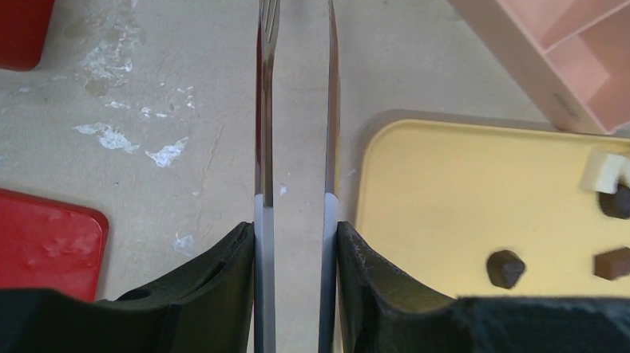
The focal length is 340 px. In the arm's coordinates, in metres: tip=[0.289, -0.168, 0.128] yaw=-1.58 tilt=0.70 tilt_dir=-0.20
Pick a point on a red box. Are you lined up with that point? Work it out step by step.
Red box: at (12, 0)
Where the gripper would land if lowered straight down: (280, 183)
Offset right in the image ~ -0.146 m
Offset up in the image ~ 0.110 m
Image right, in the arm's axes = (cos(yaw), sin(yaw)) = (cos(-1.58), sin(-1.58)) = (-0.009, -1.000)
Image up, in the arm's axes = (-sin(yaw), cos(yaw)) = (1.000, -0.009)
Move = offset right * image right + offset up * image up = -0.146 * (-0.009, -1.000) + 0.110 * (1.000, -0.009) = (0.111, 0.145) m
New position = tip + move = (0.289, -0.168) + (0.111, 0.145) = (0.400, -0.023) m
Length of the move = sqrt(0.111**2 + 0.145**2) = 0.183 m
Lined up (within 0.02 m)? 0.183 >= 0.02, so no
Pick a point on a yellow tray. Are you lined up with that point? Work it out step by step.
Yellow tray: at (470, 194)
Where the gripper would land if lowered straight down: (280, 183)
Offset right in the image ~ 0.157 m
Offset up in the image ~ -0.013 m
Image right, in the arm's axes = (cos(yaw), sin(yaw)) = (cos(-1.58), sin(-1.58)) = (-0.009, -1.000)
Image up, in the arm's axes = (-sin(yaw), cos(yaw)) = (1.000, -0.009)
Move = offset right * image right + offset up * image up = 0.157 * (-0.009, -1.000) + (-0.013) * (1.000, -0.009) = (-0.014, -0.157) m
New position = tip + move = (0.289, -0.168) + (-0.014, -0.157) = (0.275, -0.325) m
Length of the move = sqrt((-0.014)**2 + (-0.157)**2) = 0.158 m
Lined up (within 0.02 m)? 0.158 >= 0.02, so no
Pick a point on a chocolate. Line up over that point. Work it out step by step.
Chocolate: at (616, 263)
Where the gripper would land if lowered straight down: (280, 183)
Offset right in the image ~ 0.299 m
Offset up in the image ~ -0.078 m
Image right, in the arm's axes = (cos(yaw), sin(yaw)) = (cos(-1.58), sin(-1.58)) = (-0.009, -1.000)
Image up, in the arm's axes = (-sin(yaw), cos(yaw)) = (1.000, -0.009)
Move = offset right * image right + offset up * image up = 0.299 * (-0.009, -1.000) + (-0.078) * (1.000, -0.009) = (-0.081, -0.298) m
New position = tip + move = (0.289, -0.168) + (-0.081, -0.298) = (0.208, -0.466) m
Length of the move = sqrt((-0.081)**2 + (-0.298)**2) = 0.309 m
Lined up before moving (within 0.02 m)? 0.309 >= 0.02, so no
